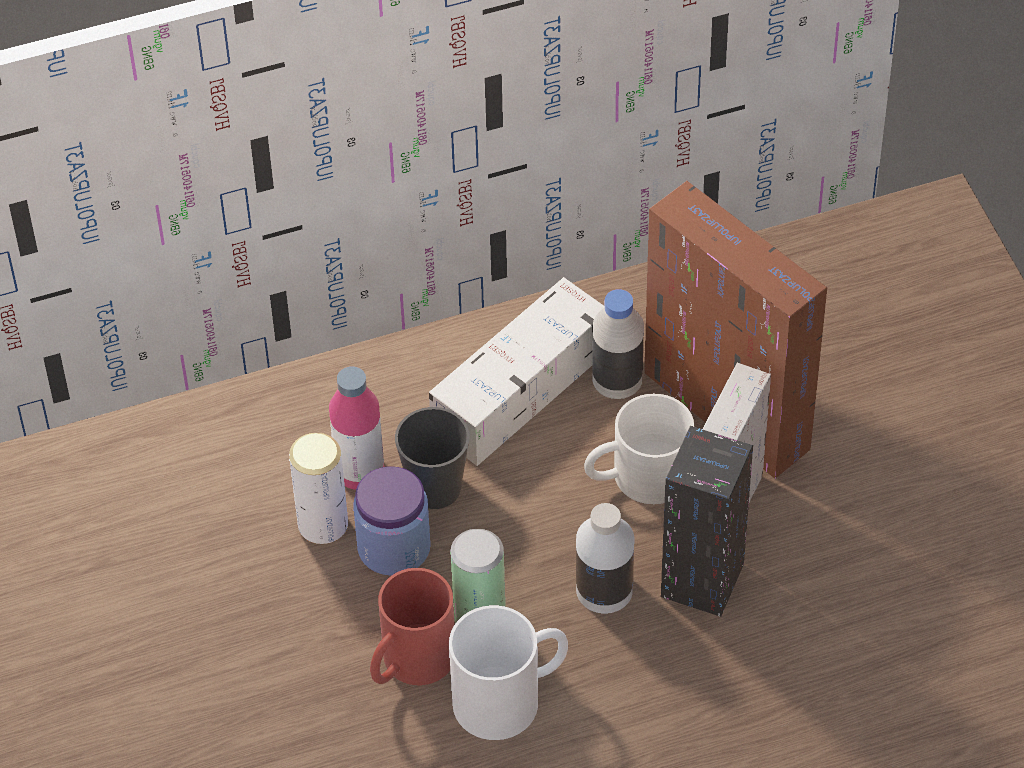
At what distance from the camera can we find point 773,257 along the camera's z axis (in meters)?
3.12

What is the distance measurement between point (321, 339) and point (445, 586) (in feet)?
2.37

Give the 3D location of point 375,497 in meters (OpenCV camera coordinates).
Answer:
(-0.140, 0.116, 3.162)

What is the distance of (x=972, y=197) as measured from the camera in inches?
138.70

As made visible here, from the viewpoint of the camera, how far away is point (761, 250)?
3120 millimetres

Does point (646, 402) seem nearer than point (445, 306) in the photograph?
Yes

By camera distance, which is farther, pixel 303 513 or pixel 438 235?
pixel 438 235

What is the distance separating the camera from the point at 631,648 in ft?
10.39

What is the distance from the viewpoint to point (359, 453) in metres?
3.24

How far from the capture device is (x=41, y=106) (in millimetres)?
3284

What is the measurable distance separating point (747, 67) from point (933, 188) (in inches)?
10.63

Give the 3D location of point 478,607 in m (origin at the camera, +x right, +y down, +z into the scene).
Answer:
(-0.034, 0.226, 3.120)

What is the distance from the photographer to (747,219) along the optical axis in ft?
12.64

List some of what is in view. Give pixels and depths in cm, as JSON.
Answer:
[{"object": "bottle", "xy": [618, 347], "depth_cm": 328.6}, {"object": "jar", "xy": [391, 520], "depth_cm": 314.5}]

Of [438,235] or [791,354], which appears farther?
[438,235]

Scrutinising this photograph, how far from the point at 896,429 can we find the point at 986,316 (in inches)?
7.46

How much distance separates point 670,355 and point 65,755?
76.6cm

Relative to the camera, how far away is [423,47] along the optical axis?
3413 millimetres
